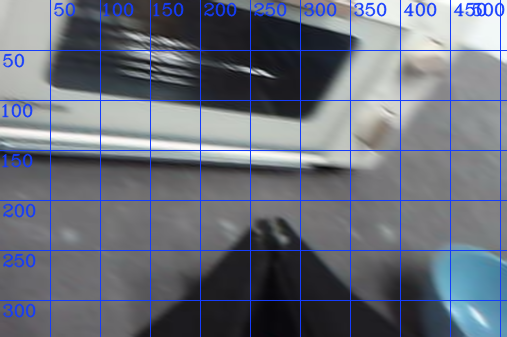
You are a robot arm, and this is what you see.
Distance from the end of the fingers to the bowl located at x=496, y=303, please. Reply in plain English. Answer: Distance from the fingertips to the bowl located at x=496, y=303: 0.449 meters.
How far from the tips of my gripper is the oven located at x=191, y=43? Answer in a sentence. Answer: The straight-line distance between the gripper tips and the oven located at x=191, y=43 is 0.323 meters.
